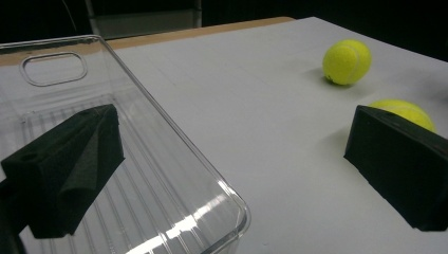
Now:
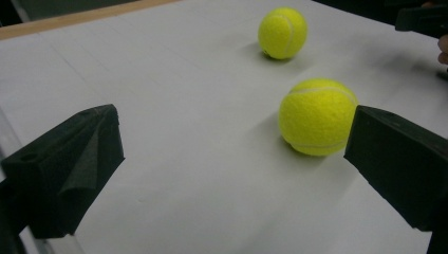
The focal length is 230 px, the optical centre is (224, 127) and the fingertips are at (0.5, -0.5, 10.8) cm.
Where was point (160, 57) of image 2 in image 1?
[233, 73]
